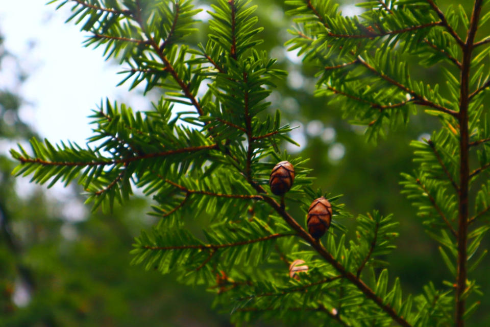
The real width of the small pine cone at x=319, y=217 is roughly 0.010 m.
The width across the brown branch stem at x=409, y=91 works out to 0.002 m.
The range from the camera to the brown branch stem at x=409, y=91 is 0.277 m.
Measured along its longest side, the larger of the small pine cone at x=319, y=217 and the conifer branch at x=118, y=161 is the conifer branch.
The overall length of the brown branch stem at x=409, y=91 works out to 0.057 m.
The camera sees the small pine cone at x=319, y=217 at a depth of 0.228 m.
